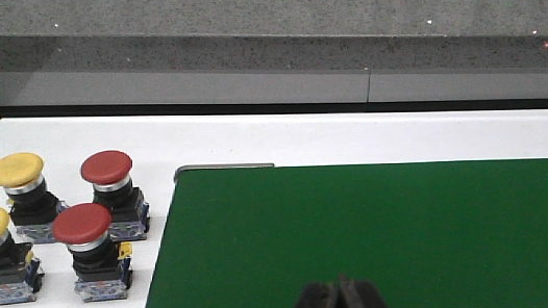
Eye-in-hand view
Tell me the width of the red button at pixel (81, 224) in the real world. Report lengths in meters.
It measures about 0.037 m.

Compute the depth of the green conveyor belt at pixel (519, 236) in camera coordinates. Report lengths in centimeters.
Somewhere near 36.2 cm.

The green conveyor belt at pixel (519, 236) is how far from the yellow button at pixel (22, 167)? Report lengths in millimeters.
It comes to 377 mm.

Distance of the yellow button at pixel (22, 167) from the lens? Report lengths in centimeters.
The depth is 39.8 cm.

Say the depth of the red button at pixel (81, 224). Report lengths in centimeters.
Depth: 35.5 cm.

